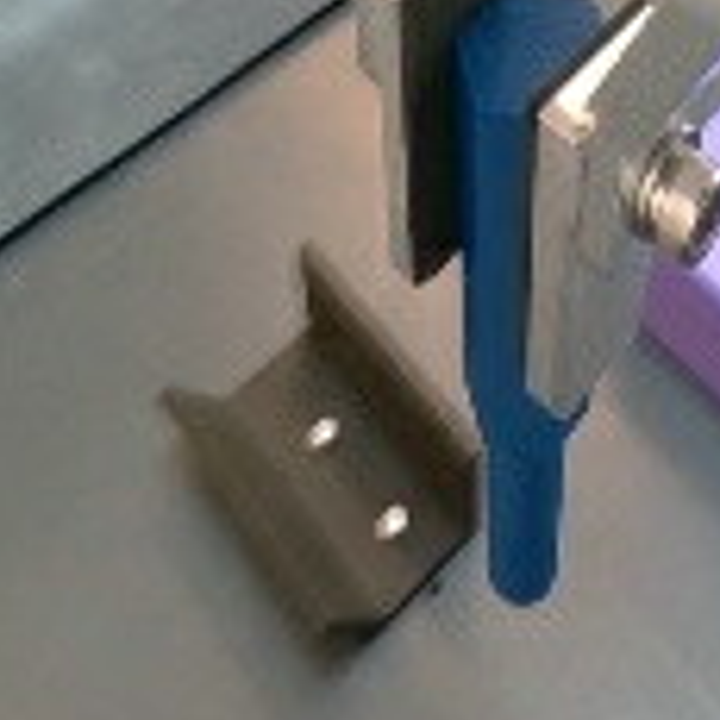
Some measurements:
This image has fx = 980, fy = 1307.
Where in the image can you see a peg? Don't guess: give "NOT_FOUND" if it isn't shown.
516,241
